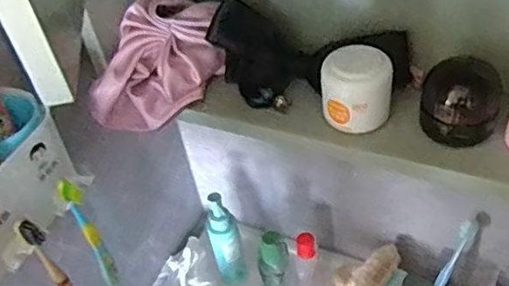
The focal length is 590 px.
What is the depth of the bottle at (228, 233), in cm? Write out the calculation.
Edge pixels: (211, 193), (238, 284)
Physical span: about 12.4 cm
Apparent span = sqrt((238 - 211)^2 + (284 - 193)^2) = 95 px
Depth = focal length * physical span / apparent span = 590 * 12.4 / 95 = 77.0 cm
